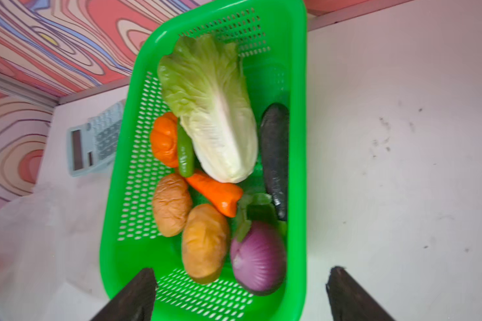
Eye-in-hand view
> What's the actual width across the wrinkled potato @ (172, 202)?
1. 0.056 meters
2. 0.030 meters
1
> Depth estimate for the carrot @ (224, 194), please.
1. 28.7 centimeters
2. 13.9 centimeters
1
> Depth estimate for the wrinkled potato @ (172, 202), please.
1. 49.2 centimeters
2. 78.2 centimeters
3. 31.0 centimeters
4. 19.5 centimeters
3
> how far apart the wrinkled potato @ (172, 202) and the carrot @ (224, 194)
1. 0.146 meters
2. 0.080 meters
2
